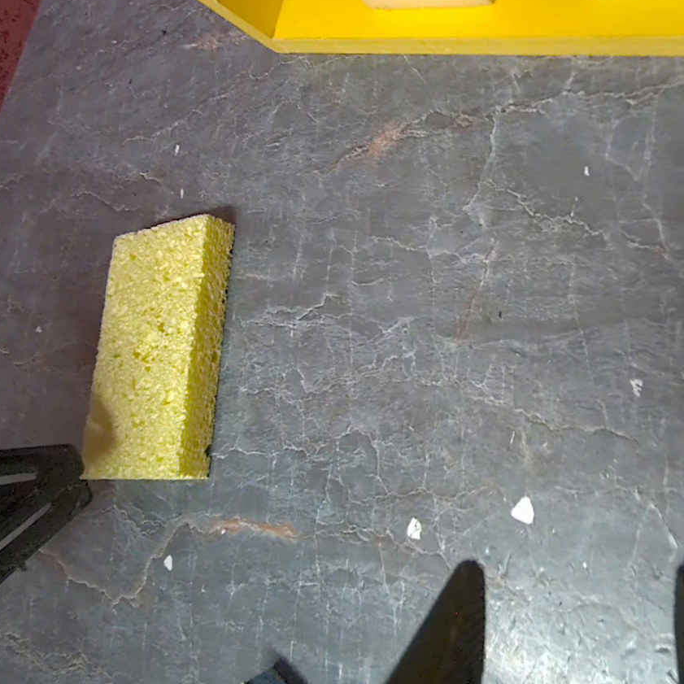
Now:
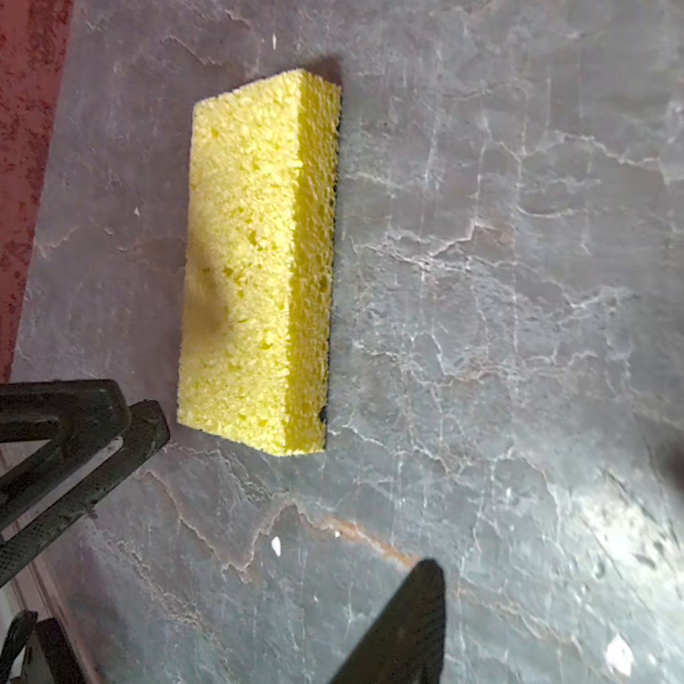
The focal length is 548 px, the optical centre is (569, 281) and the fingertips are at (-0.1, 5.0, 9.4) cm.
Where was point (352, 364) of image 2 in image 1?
[238, 403]
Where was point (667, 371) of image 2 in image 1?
[433, 356]
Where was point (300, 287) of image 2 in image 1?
[197, 358]
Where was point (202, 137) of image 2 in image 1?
[121, 260]
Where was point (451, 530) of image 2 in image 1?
[310, 494]
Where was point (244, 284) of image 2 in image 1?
[151, 361]
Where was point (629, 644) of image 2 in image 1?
[419, 520]
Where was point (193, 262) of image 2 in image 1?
[105, 351]
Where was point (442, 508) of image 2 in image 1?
[304, 481]
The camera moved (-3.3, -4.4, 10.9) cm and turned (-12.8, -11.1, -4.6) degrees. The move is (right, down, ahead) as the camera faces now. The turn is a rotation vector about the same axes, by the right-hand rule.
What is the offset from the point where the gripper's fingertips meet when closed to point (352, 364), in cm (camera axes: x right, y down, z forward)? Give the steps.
Match in image 1: (238, 403)
Lens distortion: small
Without the rotation = (238, 403) rotated by (12.8, 11.1, 4.6) degrees = (371, 253)
Shift in y = 253 − 364 = -111 px
Pixels from centre = 253 − 281 = -28 px
Depth = (focal length × move down − pixels from centre × move ahead) ÷ shift = (548 × (-4.4) − (-28) × 10.9) ÷ (-111) = (-2411.2 − (-305.2)) ÷ (-111) = -2106 ÷ (-111) = 19.0 cm
Right of the camera ≈ -7.5 cm
Down from the camera ≈ 2.7 cm
Offset = (right, down, depth) − fingertips = (-7.5, 2.7, 19.0) − (-0.1, 5.0, 9.4) = (-7.4, -2.3, 9.6) cm
Between the fingers? no
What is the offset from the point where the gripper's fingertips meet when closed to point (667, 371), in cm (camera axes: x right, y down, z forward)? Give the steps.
Match in image 1: (433, 356)
Lens distortion: small
Without the rotation = (433, 356) rotated by (12.8, 11.1, 4.6) degrees = (542, 226)
Shift in y = 226 − 371 = -145 px
Pixels from centre = 226 − 281 = -55 px
Depth = (focal length × move down − pixels from centre × move ahead) ÷ shift = (548 × (-4.4) − (-55) × 10.9) ÷ (-145) = (-2411.2 − (-599.5)) ÷ (-145) = -1811.7 ÷ (-145) = 12.5 cm
Right of the camera ≈ 2.2 cm
Down from the camera ≈ 1.9 cm
Offset = (right, down, depth) − fingertips = (2.2, 1.9, 12.5) − (-0.1, 5.0, 9.4) = (2.3, -3.1, 3.1) cm
Between the fingers? no
